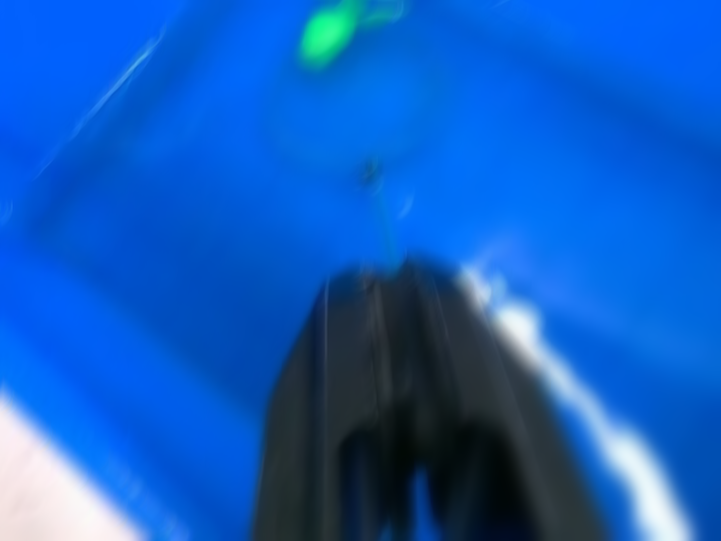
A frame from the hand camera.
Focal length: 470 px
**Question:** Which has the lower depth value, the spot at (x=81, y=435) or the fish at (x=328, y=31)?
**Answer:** the spot at (x=81, y=435)

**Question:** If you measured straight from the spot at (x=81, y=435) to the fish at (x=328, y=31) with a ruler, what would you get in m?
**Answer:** 0.144 metres

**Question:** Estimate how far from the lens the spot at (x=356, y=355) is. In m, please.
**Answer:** 0.063 metres

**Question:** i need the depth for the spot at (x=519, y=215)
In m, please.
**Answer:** 0.153 metres

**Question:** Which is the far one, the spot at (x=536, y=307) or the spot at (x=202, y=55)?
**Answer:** the spot at (x=202, y=55)

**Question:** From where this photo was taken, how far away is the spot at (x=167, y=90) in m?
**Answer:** 0.176 metres

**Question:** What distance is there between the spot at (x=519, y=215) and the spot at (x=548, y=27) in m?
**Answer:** 0.069 metres

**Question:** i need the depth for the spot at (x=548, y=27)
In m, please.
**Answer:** 0.162 metres

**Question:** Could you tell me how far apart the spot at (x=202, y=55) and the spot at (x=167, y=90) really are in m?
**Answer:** 0.019 metres

